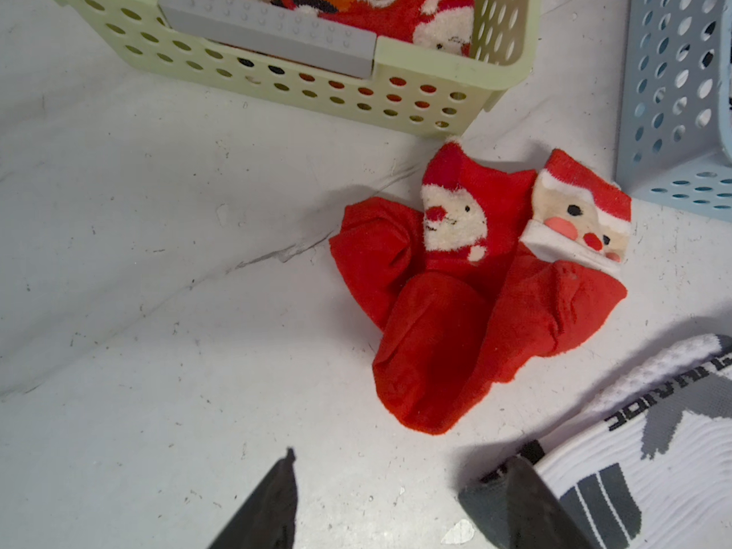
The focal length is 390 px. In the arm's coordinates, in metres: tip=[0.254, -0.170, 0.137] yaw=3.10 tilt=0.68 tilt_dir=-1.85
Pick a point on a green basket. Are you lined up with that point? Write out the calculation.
Green basket: pixel (425, 94)
Going straight down, the gripper lands at: (367, 406)
Gap right in the image ≈ 0.021 m
Gap up in the image ≈ 0.143 m
Image right, in the arm's axes = (cos(yaw), sin(yaw)) = (cos(3.10), sin(3.10)) = (-0.999, 0.042)
Image up, in the arm's axes = (-sin(yaw), cos(yaw)) = (-0.042, -0.999)
Move = gap right * image right + gap up * image up = 0.021 * (-0.999, 0.042) + 0.143 * (-0.042, -0.999) = (-0.027, -0.142) m
Goal = tip + move = (0.254, -0.170) + (-0.027, -0.142) = (0.227, -0.312) m
Distance to move = sqrt((-0.027)^2 + (-0.142)^2) = 0.145 m
Lined up (within 0.02 m)? 0.145 >= 0.02, so no
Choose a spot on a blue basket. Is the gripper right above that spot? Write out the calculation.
Blue basket: pixel (687, 167)
Going straight down, the gripper lands at: (367, 406)
Gap right in the image ≈ 0.157 m
Gap up in the image ≈ 0.114 m
Image right, in the arm's axes = (cos(yaw), sin(yaw)) = (cos(3.10), sin(3.10)) = (-0.999, 0.042)
Image up, in the arm's axes = (-sin(yaw), cos(yaw)) = (-0.042, -0.999)
Move = gap right * image right + gap up * image up = 0.157 * (-0.999, 0.042) + 0.114 * (-0.042, -0.999) = (-0.162, -0.107) m
Goal = tip + move = (0.254, -0.170) + (-0.162, -0.107) = (0.092, -0.277) m
Distance to move = sqrt((-0.162)^2 + (-0.107)^2) = 0.194 m
Lined up (within 0.02 m)? 0.194 >= 0.02, so no
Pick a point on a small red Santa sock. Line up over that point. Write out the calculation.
Small red Santa sock: pixel (561, 291)
Going straight down, the gripper lands at: (367, 406)
Gap right in the image ≈ 0.085 m
Gap up in the image ≈ 0.054 m
Image right, in the arm's axes = (cos(yaw), sin(yaw)) = (cos(3.10), sin(3.10)) = (-0.999, 0.042)
Image up, in the arm's axes = (-sin(yaw), cos(yaw)) = (-0.042, -0.999)
Move = gap right * image right + gap up * image up = 0.085 * (-0.999, 0.042) + 0.054 * (-0.042, -0.999) = (-0.087, -0.050) m
Goal = tip + move = (0.254, -0.170) + (-0.087, -0.050) = (0.167, -0.220) m
Distance to move = sqrt((-0.087)^2 + (-0.050)^2) = 0.100 m
Lined up to begin with (within 0.02 m)? 0.100 >= 0.02, so no
